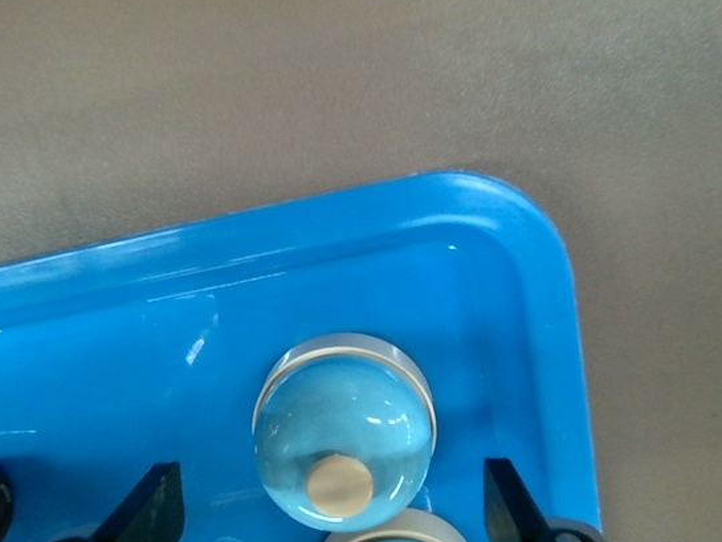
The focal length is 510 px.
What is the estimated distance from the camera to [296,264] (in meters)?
0.174

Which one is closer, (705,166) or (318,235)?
(318,235)

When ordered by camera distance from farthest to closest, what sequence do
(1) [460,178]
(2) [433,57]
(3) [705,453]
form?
(3) [705,453]
(2) [433,57]
(1) [460,178]

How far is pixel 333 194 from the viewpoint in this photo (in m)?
0.140

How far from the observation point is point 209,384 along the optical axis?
186 mm

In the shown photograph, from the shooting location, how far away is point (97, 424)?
191mm

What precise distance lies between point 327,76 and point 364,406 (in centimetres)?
10.4

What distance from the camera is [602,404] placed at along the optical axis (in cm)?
18.4

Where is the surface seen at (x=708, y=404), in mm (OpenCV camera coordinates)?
(127, 49, 183)

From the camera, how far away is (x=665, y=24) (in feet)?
0.515

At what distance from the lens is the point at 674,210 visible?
6.64 inches

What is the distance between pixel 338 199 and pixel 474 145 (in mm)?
55

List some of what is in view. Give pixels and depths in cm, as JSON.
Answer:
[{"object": "shiny domed bell", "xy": [345, 428], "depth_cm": 15.0}]

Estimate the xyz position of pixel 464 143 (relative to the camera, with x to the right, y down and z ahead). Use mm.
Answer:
(34, -41, 167)

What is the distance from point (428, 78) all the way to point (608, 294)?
9.5 centimetres

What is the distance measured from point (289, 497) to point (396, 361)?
0.176ft

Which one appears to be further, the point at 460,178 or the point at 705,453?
the point at 705,453

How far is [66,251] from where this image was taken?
0.146 metres
